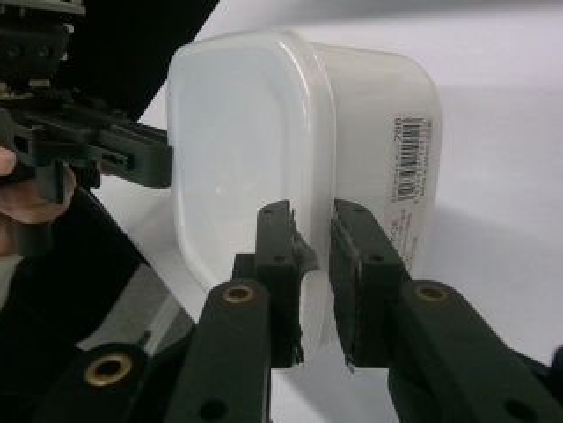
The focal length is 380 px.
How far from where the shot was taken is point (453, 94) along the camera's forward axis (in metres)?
0.220

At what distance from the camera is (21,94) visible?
21.9 centimetres

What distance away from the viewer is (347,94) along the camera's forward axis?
121 mm

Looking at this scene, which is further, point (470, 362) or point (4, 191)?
point (4, 191)

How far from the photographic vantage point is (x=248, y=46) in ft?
0.455

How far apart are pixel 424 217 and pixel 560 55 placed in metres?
0.112

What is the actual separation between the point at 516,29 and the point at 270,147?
0.169 metres

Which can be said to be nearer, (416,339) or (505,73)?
(416,339)

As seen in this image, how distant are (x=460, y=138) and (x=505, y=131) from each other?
22mm

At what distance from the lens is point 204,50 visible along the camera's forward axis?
0.175 m

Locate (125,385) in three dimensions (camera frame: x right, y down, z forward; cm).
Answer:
(-2.1, 2.4, 5.2)

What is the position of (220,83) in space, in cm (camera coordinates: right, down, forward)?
(-2.7, -5.7, 17.0)

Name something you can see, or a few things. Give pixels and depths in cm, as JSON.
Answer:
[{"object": "white plastic container", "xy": [257, 133], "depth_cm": 15.2}, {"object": "white table", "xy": [548, 177], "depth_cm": 16.9}, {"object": "barcode label", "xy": [407, 163], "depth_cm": 15.2}]

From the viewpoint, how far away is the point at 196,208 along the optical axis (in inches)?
8.03

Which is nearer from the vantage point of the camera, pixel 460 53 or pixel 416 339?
pixel 416 339

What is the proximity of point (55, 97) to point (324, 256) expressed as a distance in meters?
0.205

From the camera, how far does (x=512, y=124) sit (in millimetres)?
190

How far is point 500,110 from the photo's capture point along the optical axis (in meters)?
0.197
